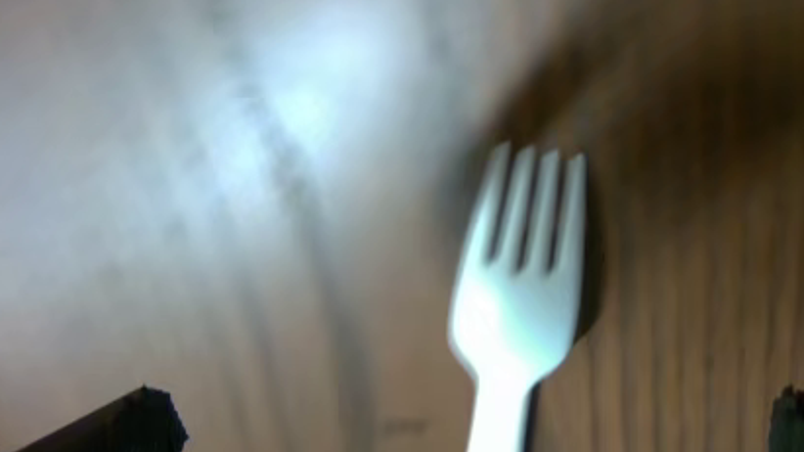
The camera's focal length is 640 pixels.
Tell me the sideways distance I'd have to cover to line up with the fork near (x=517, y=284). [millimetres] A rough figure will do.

Right 11 millimeters.

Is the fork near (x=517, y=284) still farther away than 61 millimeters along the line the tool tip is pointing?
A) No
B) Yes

A

